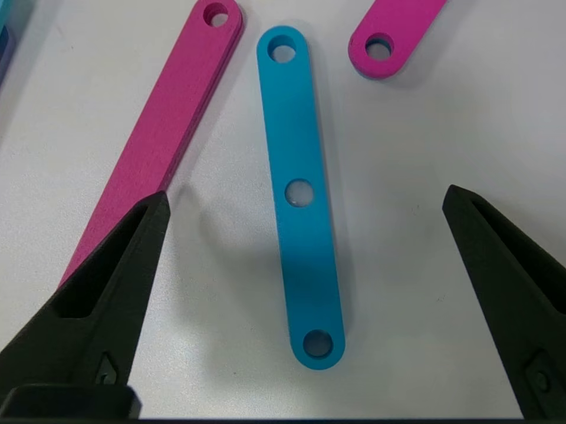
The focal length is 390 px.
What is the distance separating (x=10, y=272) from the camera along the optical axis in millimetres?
139

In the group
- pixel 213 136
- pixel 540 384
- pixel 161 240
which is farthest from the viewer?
pixel 213 136

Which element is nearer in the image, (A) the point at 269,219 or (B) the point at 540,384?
(B) the point at 540,384

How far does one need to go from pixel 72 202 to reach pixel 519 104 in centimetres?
16.4

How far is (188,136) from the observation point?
136 mm

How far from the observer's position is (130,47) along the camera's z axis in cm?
14.3

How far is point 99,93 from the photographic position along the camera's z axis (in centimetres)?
14.3

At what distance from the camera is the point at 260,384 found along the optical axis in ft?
0.430

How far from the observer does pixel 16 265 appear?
0.139 meters

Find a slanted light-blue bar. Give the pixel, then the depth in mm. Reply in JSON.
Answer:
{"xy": [300, 199], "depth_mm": 135}

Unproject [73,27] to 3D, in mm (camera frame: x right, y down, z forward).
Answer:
(-80, -71, 145)

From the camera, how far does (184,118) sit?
0.133m

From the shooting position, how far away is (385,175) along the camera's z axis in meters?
0.135

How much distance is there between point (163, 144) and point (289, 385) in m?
0.094

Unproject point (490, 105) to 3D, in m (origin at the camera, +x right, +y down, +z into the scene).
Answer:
(0.073, -0.037, 0.135)

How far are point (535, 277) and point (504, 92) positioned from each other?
7.4cm

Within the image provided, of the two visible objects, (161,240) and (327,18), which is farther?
(327,18)

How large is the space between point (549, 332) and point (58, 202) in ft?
0.503
